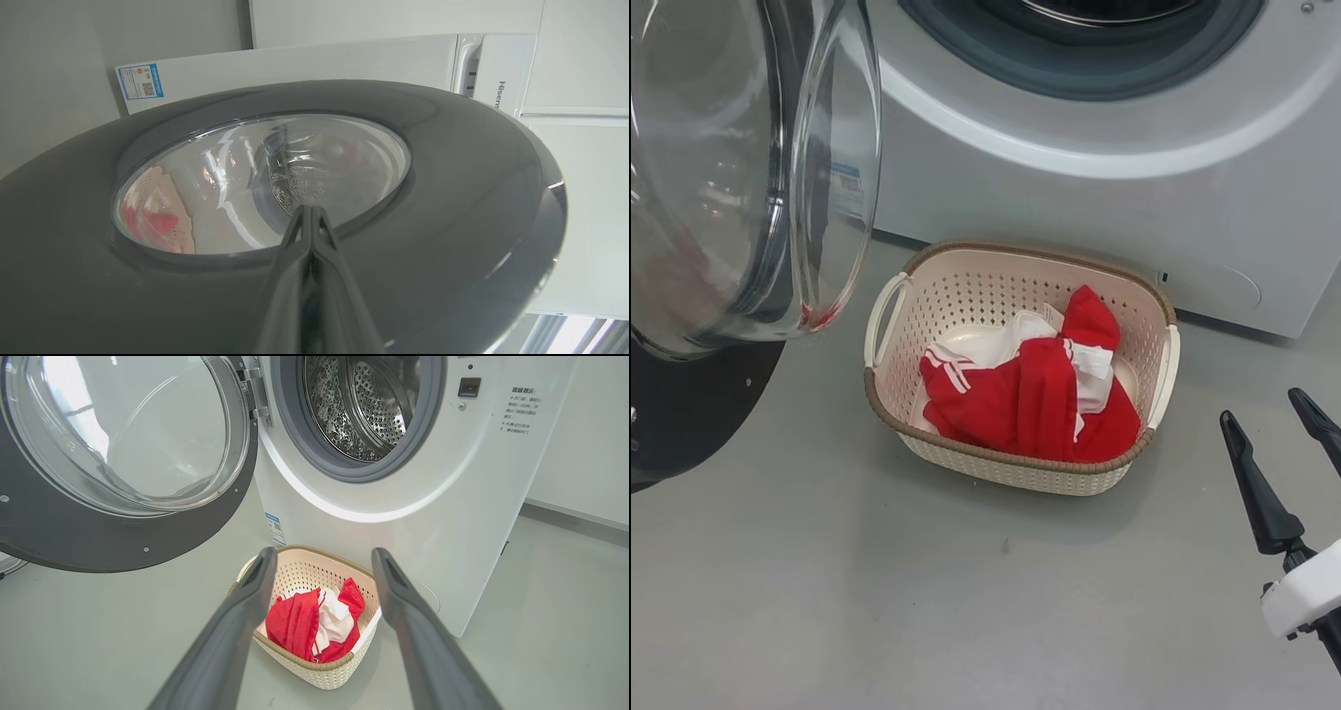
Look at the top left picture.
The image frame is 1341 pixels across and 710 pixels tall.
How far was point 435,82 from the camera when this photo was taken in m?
0.317

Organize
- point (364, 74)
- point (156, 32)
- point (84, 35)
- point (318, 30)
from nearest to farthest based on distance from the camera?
point (364, 74)
point (84, 35)
point (156, 32)
point (318, 30)

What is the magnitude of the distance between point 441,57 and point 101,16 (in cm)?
65.1

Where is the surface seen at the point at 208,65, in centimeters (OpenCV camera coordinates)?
(-19.1, -19.2, 42.4)

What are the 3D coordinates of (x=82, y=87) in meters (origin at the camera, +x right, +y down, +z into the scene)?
(-0.450, -0.166, 0.442)

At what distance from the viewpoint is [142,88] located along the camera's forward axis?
0.472 meters

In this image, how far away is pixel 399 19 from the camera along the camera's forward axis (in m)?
0.783

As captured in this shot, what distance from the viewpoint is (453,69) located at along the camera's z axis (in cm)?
30.4

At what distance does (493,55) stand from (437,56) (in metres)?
0.065

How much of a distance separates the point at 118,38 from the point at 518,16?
1104mm

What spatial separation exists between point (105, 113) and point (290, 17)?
2.168ft

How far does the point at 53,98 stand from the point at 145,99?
144 mm

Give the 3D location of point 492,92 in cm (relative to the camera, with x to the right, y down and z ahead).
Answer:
(23.2, -10.4, 30.7)

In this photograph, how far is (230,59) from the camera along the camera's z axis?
408 millimetres

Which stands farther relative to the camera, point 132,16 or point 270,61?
point 132,16

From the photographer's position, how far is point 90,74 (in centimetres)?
45.4

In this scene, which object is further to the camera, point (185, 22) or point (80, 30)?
point (185, 22)

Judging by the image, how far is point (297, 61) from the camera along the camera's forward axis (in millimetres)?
358

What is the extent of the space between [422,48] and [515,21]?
716 millimetres

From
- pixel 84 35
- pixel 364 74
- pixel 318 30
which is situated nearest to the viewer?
pixel 364 74

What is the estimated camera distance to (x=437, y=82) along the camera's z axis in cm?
31.6

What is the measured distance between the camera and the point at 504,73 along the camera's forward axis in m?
0.295

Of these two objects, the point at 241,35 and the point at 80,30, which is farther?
the point at 241,35
